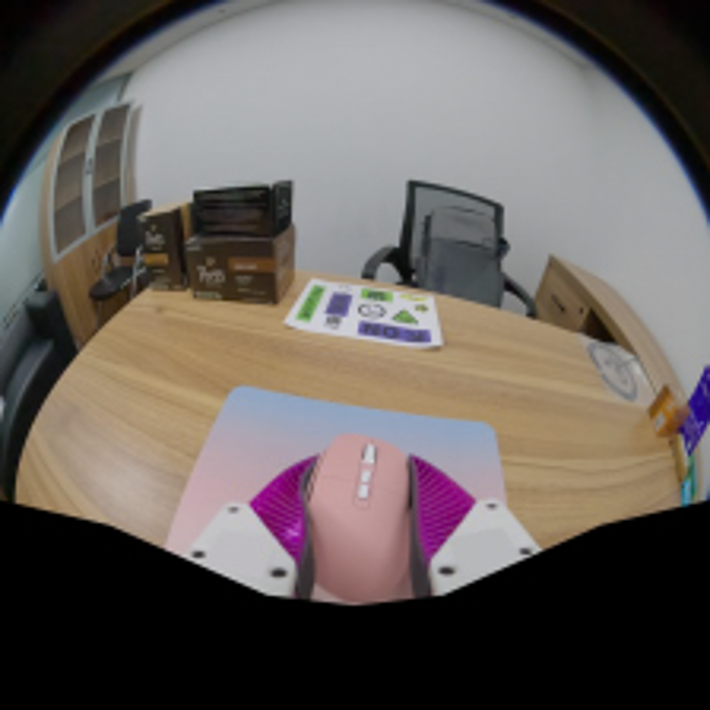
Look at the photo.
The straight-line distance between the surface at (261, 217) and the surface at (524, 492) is 42.7cm.
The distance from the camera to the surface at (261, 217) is 31.4cm.
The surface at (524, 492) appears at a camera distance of 19.3cm.
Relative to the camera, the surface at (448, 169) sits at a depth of 112.6cm.
